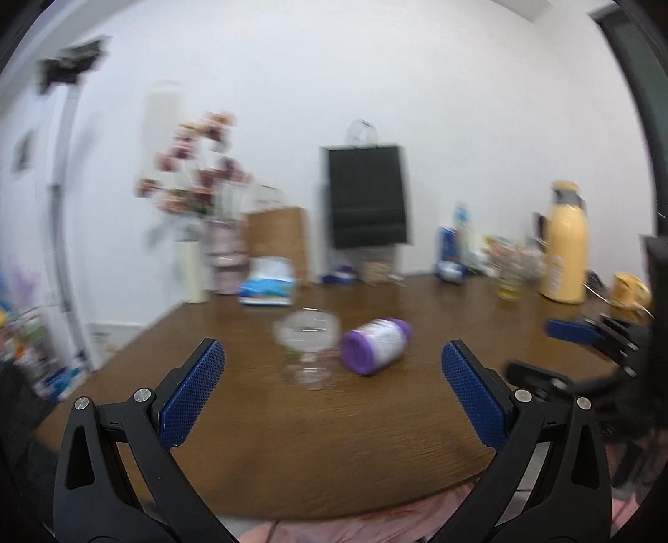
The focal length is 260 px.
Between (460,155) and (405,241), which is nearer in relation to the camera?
(405,241)

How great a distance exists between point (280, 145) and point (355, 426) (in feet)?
2.80

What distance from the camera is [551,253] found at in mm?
477

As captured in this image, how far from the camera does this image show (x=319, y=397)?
0.966ft

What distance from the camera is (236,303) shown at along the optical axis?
2.272ft

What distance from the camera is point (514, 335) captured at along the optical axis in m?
0.38

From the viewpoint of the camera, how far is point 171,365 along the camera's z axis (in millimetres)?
353

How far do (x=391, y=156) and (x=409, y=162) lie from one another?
18.0 cm

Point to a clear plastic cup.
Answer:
(307, 349)

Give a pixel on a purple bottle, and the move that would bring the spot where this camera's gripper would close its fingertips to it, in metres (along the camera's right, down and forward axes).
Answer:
(375, 343), offset (0.056, 0.065, 0.189)

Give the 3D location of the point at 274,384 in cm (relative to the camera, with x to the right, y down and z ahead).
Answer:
(-8.1, 16.3, 32.4)

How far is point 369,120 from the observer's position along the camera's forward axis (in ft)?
2.71

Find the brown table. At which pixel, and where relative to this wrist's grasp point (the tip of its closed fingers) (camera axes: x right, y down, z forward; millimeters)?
(335,438), offset (3, 141, 92)

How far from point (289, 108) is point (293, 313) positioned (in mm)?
709

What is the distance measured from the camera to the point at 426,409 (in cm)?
25.0

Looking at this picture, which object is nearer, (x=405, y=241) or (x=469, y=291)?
(x=469, y=291)

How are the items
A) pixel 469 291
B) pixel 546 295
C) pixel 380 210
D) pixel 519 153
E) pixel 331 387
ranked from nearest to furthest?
pixel 331 387
pixel 546 295
pixel 469 291
pixel 380 210
pixel 519 153

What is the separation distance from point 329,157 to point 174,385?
770mm

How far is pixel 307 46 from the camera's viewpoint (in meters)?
0.74

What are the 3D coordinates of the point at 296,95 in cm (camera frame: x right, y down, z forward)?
(-13.3, -62.6, 78.2)
